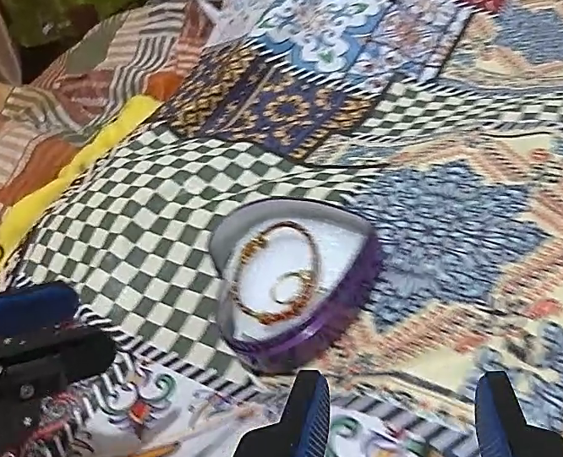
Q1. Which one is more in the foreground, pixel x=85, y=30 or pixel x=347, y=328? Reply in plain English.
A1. Pixel x=347, y=328 is closer to the camera.

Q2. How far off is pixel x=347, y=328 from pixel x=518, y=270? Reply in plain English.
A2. ~9.7 centimeters

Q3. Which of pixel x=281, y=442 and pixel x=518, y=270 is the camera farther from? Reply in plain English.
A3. Pixel x=518, y=270, it's more distant.

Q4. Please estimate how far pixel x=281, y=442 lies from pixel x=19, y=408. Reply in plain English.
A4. I'd say 10.0 centimeters.

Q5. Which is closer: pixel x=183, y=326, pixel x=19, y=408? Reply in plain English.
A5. Should be pixel x=19, y=408.

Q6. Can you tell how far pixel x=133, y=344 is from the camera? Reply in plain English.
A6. It's roughly 31.9 centimeters from the lens.

